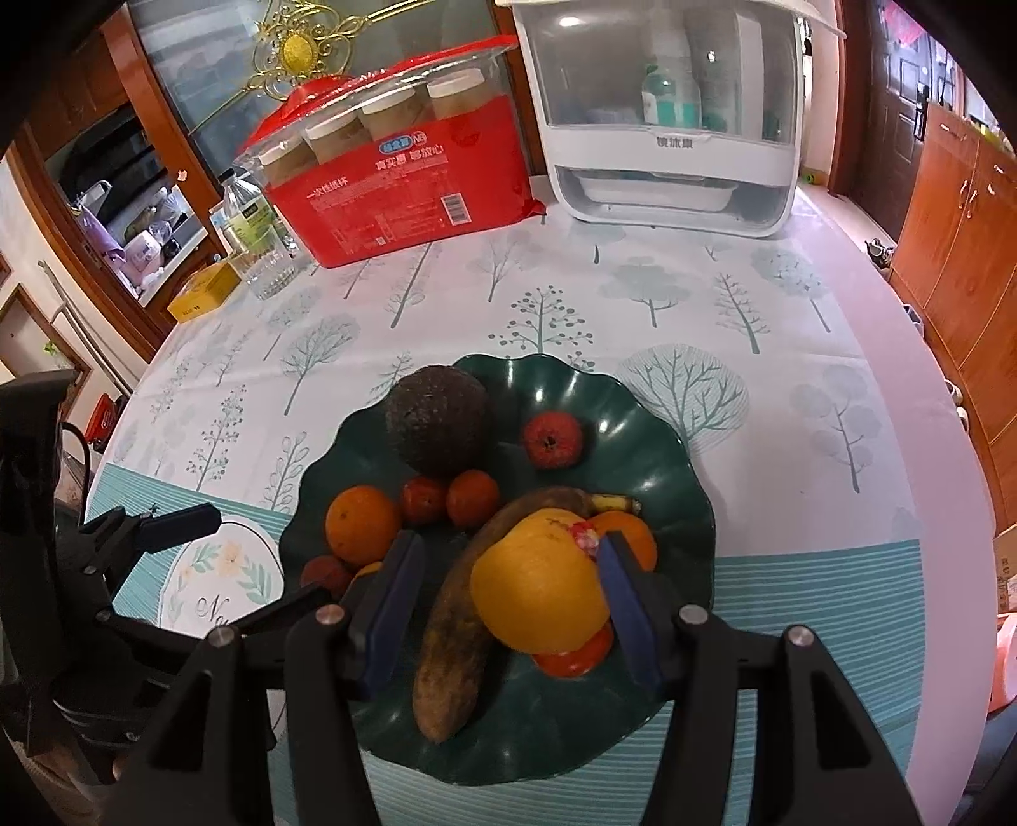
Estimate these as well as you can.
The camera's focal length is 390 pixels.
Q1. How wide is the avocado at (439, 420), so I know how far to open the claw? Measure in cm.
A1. Just about 5.8 centimeters.

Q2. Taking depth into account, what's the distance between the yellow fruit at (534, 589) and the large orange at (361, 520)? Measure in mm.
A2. About 111 millimeters.

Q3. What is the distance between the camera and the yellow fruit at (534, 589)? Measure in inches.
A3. It's 4.7 inches away.

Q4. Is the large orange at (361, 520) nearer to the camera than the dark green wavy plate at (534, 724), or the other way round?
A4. The nearer one is the dark green wavy plate.

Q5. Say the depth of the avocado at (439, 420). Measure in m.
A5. 0.193 meters or so.

